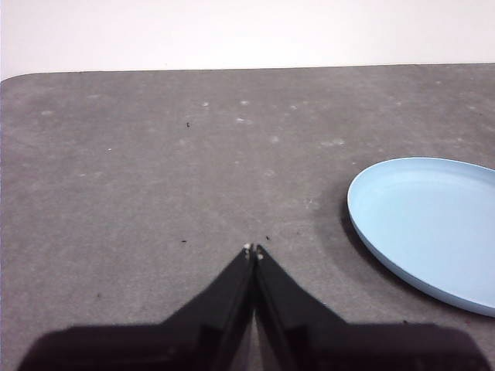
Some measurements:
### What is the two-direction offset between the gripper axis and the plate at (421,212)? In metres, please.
0.163 m to the right / 0.071 m down

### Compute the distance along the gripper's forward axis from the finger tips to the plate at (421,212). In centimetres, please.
approximately 19.6 cm

